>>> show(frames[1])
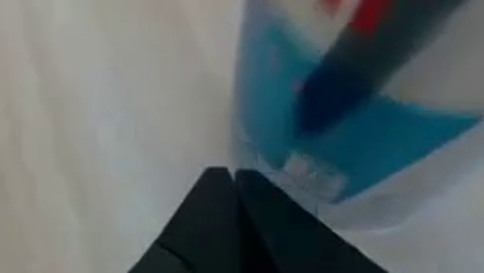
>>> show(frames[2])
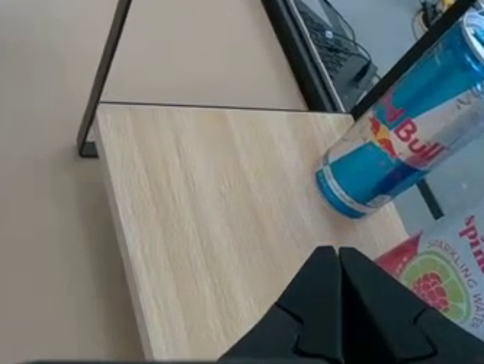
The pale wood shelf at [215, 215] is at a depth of 271 mm.
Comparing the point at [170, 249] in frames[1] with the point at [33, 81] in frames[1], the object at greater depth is the point at [33, 81] in frames[1].
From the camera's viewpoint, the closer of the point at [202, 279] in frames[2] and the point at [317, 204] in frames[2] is the point at [202, 279] in frames[2].
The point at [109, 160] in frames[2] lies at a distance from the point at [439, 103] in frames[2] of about 175 mm.
